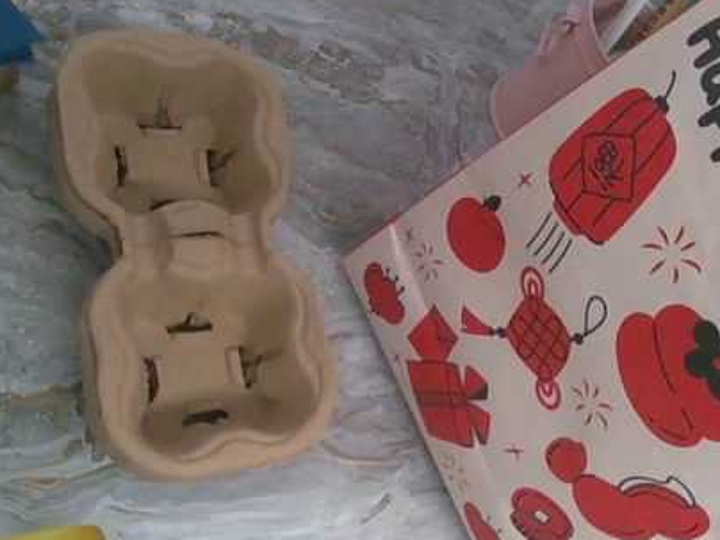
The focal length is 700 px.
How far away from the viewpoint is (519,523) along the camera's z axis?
0.35 m

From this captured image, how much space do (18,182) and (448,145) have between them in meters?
0.28

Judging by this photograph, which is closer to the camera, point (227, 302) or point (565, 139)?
point (565, 139)

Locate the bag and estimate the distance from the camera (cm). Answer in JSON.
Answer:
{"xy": [670, 280], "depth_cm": 23.4}

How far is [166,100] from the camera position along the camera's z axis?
1.240 feet

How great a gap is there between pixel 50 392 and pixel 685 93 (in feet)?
0.98

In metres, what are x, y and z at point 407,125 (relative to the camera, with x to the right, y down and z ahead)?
(0.034, -0.102, 0.499)

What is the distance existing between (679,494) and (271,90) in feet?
0.90

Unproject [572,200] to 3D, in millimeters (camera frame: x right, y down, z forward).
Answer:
(81, -27, 260)

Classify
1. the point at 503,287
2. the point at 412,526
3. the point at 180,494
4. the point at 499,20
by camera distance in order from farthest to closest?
the point at 499,20
the point at 412,526
the point at 180,494
the point at 503,287

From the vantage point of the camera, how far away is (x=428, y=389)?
0.38 m

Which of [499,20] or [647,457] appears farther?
[499,20]

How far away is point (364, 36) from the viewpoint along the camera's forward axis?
51.0 centimetres

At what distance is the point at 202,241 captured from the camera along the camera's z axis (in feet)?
1.09

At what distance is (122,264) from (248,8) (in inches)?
9.03

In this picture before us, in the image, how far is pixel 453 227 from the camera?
1.050 ft

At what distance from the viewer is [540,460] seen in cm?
32.0

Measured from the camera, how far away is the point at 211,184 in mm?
391
